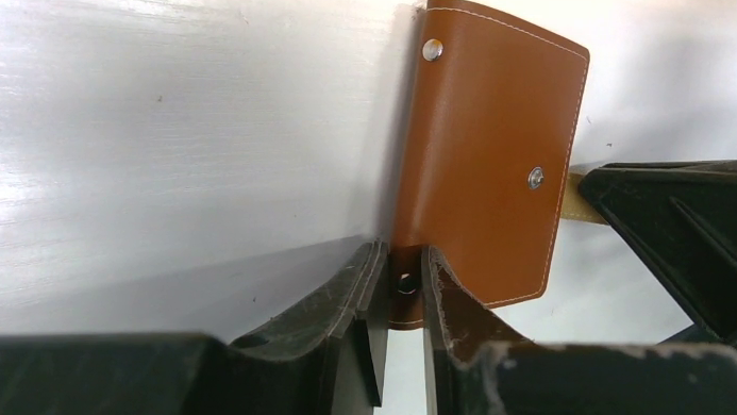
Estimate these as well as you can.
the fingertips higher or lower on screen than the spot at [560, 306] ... higher
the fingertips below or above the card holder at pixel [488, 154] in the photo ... below
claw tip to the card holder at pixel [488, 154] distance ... 0.04 m
